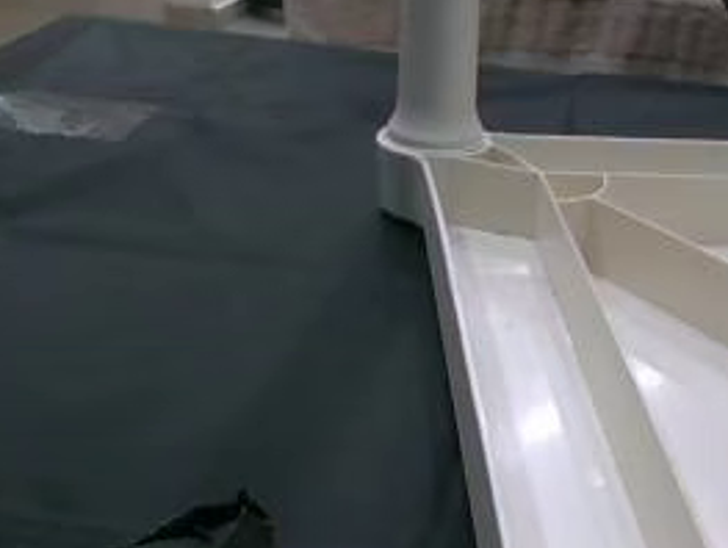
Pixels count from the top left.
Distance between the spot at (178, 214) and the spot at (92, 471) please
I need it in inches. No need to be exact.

approx. 8 inches

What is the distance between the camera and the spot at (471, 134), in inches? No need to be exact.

approx. 21 inches

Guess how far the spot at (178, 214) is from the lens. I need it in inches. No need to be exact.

approx. 21 inches

